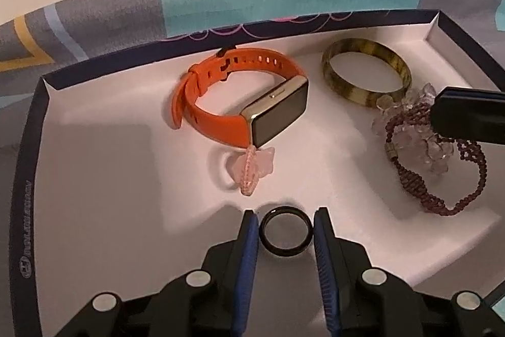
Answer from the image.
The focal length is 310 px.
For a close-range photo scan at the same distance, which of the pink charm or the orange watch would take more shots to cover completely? The orange watch
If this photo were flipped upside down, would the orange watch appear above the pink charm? No
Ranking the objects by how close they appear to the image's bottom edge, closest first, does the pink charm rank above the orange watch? Yes
